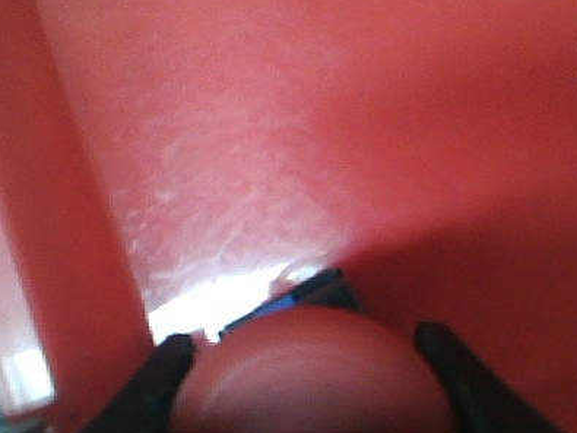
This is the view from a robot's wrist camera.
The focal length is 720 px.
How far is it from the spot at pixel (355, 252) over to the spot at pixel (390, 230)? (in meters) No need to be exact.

around 0.01m

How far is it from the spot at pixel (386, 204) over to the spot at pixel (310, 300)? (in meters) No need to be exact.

around 0.03m

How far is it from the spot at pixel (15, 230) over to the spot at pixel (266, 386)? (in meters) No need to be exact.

around 0.09m

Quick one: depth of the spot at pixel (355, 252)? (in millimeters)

around 172mm

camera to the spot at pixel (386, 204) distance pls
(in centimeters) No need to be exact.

around 17cm

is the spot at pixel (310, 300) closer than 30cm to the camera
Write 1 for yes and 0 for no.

1

